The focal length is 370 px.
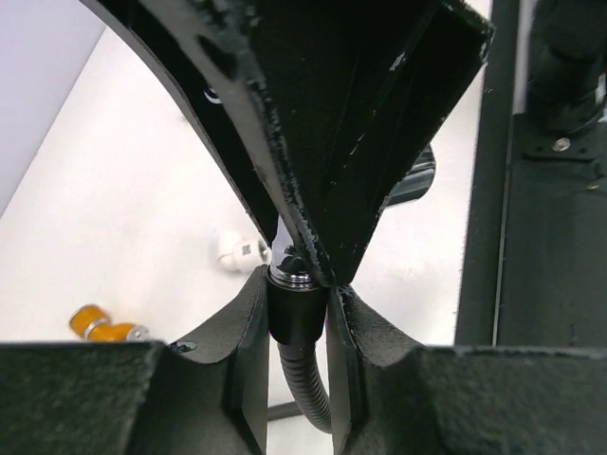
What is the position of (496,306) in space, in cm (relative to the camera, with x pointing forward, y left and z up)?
(36.2, -18.7, -7.2)

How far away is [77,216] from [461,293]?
540 millimetres

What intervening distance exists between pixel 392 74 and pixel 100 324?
1.558ft

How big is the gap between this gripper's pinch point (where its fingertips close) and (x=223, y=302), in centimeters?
31.3

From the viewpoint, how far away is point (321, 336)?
82 millimetres

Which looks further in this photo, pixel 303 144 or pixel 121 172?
pixel 121 172

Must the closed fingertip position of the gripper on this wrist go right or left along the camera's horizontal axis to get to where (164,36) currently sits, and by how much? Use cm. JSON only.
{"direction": "left", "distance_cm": 3.0}

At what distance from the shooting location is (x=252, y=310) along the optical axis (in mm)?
101

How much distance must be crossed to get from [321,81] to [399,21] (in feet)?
0.066

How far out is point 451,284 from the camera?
38.3cm

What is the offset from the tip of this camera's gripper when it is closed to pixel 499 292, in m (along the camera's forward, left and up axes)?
(0.217, -0.194, -0.042)

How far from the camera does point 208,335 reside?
0.268 ft

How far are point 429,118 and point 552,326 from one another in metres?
0.335

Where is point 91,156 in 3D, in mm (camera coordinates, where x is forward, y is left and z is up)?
(596, 346, 123)

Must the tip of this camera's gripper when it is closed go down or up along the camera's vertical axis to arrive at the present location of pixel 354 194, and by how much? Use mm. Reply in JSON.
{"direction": "up", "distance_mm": 28}

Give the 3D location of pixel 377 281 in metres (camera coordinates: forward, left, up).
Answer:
(0.404, -0.077, -0.052)

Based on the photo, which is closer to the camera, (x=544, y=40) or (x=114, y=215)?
(x=544, y=40)

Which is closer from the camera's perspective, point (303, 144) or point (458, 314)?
point (303, 144)

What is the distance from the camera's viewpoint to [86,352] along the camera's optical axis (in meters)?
0.034

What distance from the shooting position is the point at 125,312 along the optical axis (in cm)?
47.0

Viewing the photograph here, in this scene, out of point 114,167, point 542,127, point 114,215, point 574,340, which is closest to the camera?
point 574,340

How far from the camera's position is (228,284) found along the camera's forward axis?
0.448 m

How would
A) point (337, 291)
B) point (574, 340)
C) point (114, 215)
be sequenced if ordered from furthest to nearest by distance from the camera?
point (114, 215) → point (574, 340) → point (337, 291)

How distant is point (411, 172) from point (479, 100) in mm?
404

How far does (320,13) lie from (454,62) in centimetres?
3.8

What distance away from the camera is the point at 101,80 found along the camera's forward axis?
0.666 meters

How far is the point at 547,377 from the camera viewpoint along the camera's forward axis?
0.105 ft
